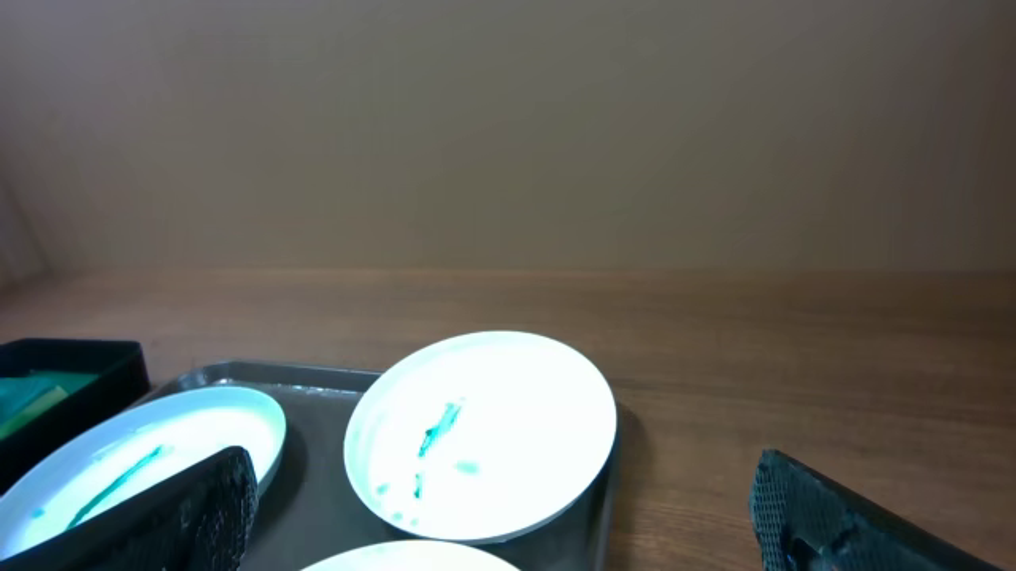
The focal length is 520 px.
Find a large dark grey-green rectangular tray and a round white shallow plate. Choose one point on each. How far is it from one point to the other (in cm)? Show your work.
Large dark grey-green rectangular tray: at (315, 522), depth ≈ 32.1 cm
Round white shallow plate: at (481, 430), depth ≈ 36.5 cm
Difference across the image ≈ 11.2 cm
Depth difference = 36.5 − 32.1 = 4.4 cm
Straight-line distance = √(difference across the image² + depth difference²) = √(11.2² + 4.4²) = 12.0 cm
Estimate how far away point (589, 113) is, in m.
0.550
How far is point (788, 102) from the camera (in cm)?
49.9
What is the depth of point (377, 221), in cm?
67.4
